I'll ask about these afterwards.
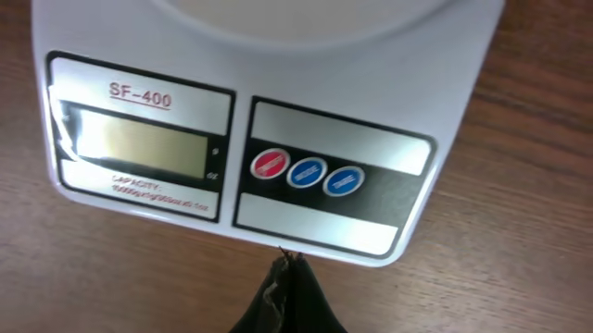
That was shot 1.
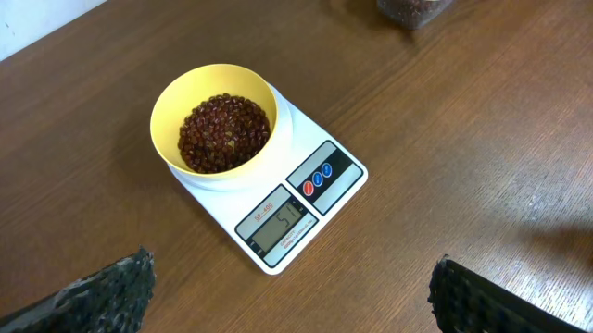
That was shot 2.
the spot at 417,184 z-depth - 13 in
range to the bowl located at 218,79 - 12 in
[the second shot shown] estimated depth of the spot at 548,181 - 13 in
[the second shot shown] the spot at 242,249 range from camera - 12 in
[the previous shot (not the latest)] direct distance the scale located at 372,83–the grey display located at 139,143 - 4 in
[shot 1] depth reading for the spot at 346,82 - 4 in
